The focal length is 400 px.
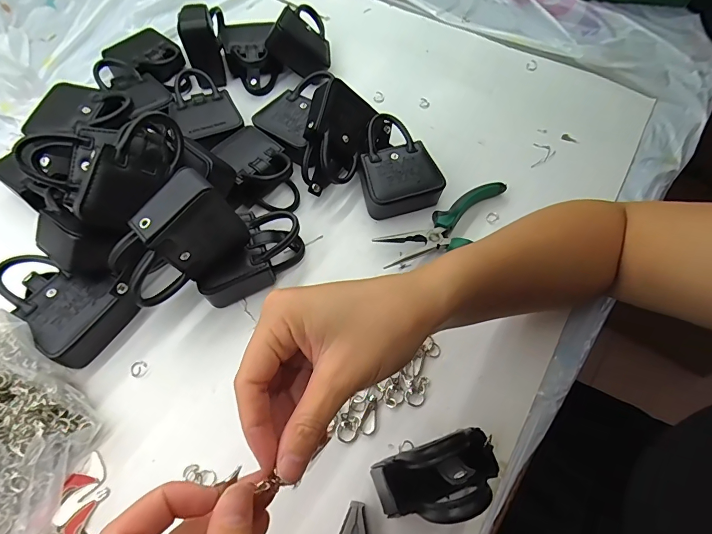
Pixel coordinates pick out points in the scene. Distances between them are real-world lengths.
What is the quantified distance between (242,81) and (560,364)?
1.568 ft

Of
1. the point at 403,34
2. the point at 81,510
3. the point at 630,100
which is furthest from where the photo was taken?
the point at 403,34

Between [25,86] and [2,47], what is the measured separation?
9.9 centimetres

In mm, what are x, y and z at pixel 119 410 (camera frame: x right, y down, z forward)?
(-187, 114, 318)

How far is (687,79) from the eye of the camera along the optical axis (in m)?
0.509

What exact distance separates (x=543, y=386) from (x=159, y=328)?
0.327 m

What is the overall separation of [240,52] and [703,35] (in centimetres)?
66.7

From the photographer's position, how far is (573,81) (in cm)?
51.7

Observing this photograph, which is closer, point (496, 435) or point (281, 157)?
point (496, 435)

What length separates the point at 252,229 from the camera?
0.368 metres

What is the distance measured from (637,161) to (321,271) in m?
0.384

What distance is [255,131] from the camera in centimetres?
43.0

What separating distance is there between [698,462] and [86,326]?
441 mm

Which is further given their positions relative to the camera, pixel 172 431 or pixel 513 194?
pixel 513 194

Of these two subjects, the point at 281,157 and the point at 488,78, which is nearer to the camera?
the point at 281,157

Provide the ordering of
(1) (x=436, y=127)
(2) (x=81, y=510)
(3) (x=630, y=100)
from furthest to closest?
(3) (x=630, y=100) → (1) (x=436, y=127) → (2) (x=81, y=510)

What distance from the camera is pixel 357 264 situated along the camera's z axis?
0.386 m

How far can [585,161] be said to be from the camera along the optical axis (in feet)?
1.487

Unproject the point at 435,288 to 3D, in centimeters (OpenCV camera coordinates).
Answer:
(4.3, 1.2, 22.0)

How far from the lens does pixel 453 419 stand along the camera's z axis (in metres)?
0.316

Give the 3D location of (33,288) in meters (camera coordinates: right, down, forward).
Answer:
(-0.286, 0.019, 0.357)

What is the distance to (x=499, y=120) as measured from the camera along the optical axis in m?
0.472

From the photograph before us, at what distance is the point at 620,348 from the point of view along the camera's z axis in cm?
84.3
